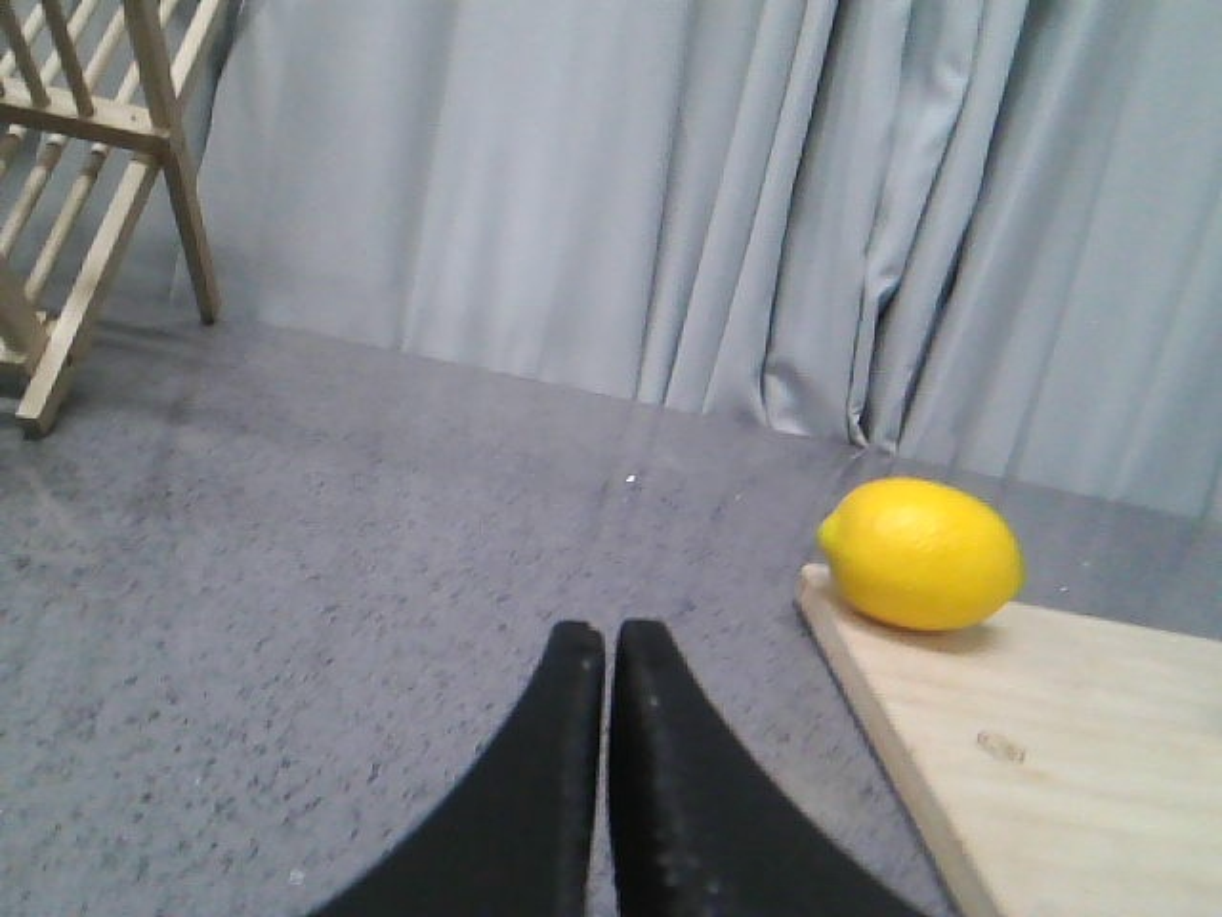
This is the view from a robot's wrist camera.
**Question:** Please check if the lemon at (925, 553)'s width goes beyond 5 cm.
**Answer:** Yep

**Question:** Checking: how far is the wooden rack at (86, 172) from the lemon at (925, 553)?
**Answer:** Looks like 50 cm.

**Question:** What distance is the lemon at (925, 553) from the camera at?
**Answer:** The camera is 39 cm from the lemon at (925, 553).

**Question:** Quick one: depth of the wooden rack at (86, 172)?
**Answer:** Approximately 54 cm.

